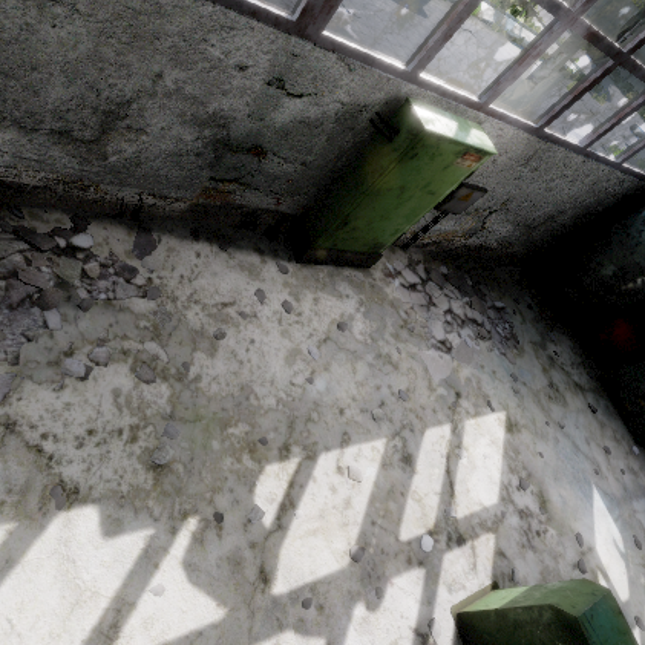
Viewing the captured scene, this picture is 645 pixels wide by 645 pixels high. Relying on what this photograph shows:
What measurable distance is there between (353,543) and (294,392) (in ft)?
5.31

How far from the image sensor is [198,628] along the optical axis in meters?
3.95

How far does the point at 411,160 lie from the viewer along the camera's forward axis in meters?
5.42

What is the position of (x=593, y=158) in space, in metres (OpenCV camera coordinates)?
(4.27, -2.62, 7.85)

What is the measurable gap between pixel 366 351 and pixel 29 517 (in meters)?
4.20

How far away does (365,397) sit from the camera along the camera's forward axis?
20.3 ft

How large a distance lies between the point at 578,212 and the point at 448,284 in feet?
10.5

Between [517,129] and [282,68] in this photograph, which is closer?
[282,68]

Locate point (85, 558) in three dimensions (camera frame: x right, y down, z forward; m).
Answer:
(-1.79, 1.76, 3.71)

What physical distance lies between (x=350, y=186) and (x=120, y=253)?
9.07 ft

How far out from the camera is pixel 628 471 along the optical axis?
8980mm

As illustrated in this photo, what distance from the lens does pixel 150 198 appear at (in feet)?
17.3

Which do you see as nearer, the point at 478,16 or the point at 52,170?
the point at 52,170

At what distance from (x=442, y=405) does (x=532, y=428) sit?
6.39ft

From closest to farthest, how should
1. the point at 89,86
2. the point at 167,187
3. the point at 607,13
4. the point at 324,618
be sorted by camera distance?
the point at 89,86, the point at 324,618, the point at 167,187, the point at 607,13

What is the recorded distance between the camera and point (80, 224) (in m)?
4.96

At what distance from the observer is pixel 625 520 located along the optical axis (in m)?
8.16

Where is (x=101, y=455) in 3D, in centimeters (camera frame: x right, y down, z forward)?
(-186, 110, 409)

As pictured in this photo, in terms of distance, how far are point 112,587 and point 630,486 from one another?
8.43m

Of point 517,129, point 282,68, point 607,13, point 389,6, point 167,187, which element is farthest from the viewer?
point 389,6

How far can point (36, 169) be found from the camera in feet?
14.4

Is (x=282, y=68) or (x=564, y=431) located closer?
(x=282, y=68)

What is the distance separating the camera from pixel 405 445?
6187mm
